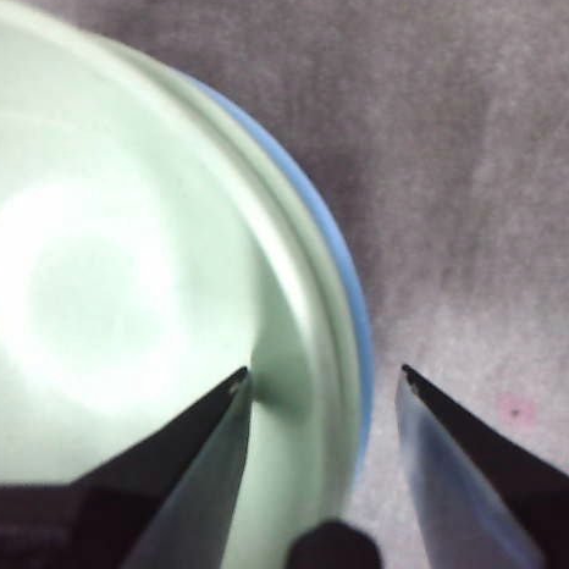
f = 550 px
**I want to know the distance between the gripper fingertips and the blue bowl at (342, 265). (Unit: mm)**
36 mm

**Compute the distance along the gripper's forward axis from the finger tips to the top green bowl at (83, 276). (Unit: mm)**
13 mm

**Gripper-to-top green bowl at (83, 276) alignment offset, please. (Unit: mm)**
Left: 60 mm; up: 22 mm

